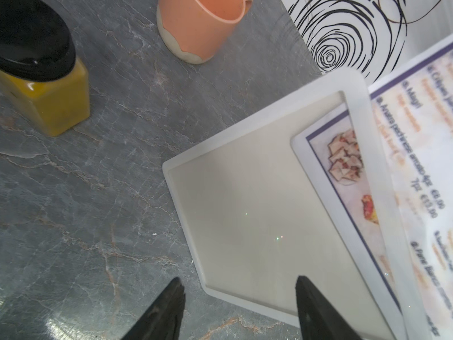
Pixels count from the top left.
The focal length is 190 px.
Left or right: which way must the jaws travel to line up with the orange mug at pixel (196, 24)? left
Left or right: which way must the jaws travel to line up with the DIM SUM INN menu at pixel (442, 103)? right
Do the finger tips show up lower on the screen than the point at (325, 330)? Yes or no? No.
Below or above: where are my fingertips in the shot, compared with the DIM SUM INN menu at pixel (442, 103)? The fingertips appear below the DIM SUM INN menu at pixel (442, 103) in the shot.
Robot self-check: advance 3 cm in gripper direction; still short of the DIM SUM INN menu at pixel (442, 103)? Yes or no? yes
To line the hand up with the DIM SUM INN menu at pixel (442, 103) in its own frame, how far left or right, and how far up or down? Move the gripper 11.4 cm to the right and 7.2 cm up.
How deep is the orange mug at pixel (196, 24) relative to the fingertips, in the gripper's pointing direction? Estimated 19.7 cm.
